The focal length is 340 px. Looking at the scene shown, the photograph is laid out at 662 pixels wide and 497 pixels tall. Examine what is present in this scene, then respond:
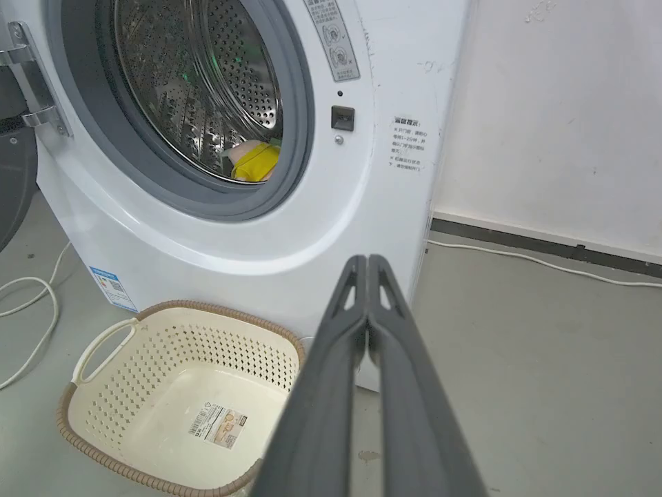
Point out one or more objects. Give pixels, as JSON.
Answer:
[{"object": "white cable", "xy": [56, 317]}]

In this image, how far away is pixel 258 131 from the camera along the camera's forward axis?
68.3 centimetres

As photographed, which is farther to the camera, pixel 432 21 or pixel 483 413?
pixel 483 413

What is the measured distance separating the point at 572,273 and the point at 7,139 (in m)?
1.122

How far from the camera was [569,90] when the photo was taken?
64.5cm

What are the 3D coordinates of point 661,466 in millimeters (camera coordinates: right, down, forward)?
(543, 361, 486)

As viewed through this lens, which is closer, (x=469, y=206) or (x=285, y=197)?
(x=285, y=197)

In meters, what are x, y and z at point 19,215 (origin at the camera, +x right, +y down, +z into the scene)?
(-0.438, -0.046, 0.491)

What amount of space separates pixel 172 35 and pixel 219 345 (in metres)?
0.512

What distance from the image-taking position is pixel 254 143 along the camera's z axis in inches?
24.90

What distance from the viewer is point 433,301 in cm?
77.2

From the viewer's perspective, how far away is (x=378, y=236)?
37.1 cm

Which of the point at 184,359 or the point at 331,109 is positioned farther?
the point at 184,359

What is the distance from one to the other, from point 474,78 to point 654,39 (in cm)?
32.8

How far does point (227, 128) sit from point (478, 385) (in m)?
0.686

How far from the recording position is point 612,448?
1.692 feet

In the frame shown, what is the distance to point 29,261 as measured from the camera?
0.913 m

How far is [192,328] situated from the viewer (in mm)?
612
